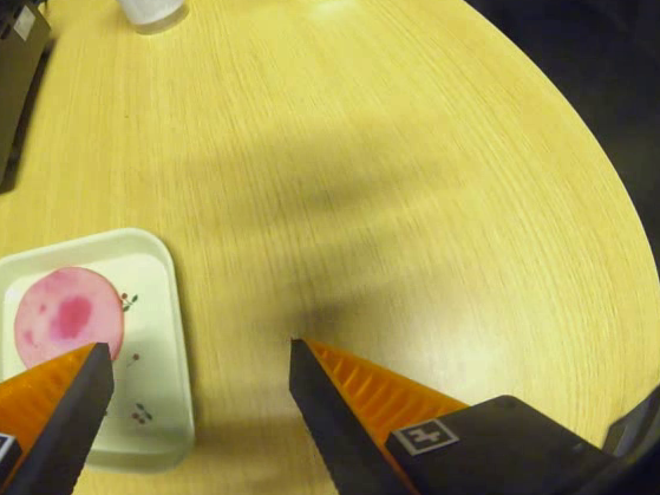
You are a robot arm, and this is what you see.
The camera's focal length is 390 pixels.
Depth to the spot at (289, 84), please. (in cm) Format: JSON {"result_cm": 23.6}
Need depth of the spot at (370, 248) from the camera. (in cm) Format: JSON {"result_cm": 19.9}
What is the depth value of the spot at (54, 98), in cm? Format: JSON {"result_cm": 25.2}
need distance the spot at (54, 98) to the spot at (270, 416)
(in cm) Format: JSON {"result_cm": 33.4}
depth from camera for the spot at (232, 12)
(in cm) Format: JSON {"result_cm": 27.1}
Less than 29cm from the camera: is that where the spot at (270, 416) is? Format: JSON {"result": true}
